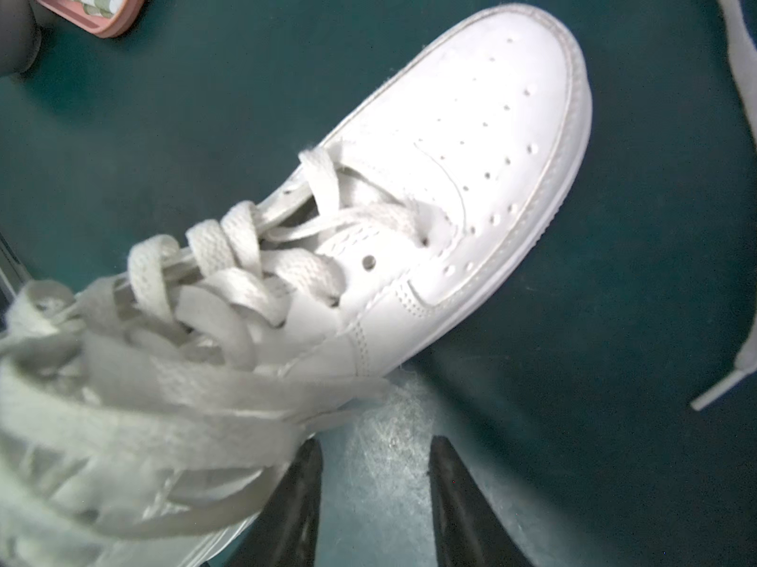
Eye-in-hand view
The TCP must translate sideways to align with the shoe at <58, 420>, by seven centimetres to the left.
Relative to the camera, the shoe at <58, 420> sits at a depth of seven centimetres.
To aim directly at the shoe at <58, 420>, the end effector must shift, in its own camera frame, up.
